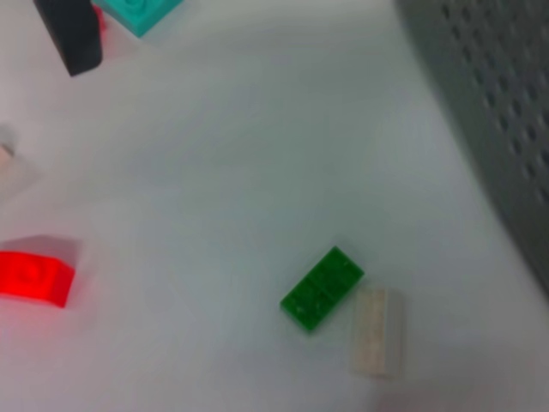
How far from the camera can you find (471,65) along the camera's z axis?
0.20 metres

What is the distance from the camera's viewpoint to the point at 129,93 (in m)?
0.23

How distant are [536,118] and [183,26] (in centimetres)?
15.8

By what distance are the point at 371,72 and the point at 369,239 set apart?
0.264ft

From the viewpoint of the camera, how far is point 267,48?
24.3 cm

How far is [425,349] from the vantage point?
7.98 inches

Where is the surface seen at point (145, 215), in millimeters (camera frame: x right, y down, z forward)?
(-55, 3, 214)

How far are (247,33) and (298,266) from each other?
0.371 feet

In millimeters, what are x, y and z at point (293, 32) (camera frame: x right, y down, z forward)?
(7, -83, 246)

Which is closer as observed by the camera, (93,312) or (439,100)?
(93,312)

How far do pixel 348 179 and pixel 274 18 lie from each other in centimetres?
8.8

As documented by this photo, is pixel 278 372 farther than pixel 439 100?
No

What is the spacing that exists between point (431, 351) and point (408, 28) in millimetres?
145

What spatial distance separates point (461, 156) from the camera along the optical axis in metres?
0.23

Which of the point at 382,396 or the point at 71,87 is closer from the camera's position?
the point at 382,396

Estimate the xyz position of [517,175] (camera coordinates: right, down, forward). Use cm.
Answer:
(8.8, -1.2, 19.4)

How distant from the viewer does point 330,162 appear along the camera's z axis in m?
0.23

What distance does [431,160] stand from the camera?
0.23m

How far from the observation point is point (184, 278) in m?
0.21

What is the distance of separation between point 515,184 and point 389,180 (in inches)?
1.95

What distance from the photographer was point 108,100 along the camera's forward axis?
230 millimetres
